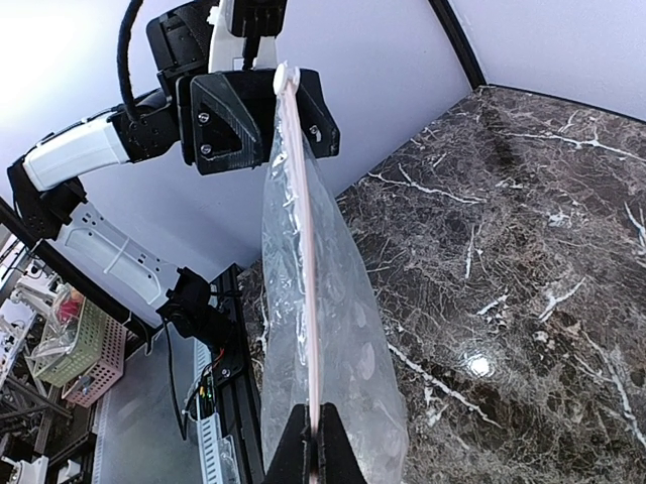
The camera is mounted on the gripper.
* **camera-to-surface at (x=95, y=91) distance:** 0.516 m
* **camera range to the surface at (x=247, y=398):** 0.461 m
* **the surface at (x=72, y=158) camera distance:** 0.325 m
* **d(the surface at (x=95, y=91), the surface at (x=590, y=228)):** 0.805 m
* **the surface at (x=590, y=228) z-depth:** 0.314 m
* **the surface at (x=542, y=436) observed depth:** 0.222 m
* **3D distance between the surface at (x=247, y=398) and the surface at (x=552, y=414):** 0.392 m
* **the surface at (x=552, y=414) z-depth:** 0.229 m
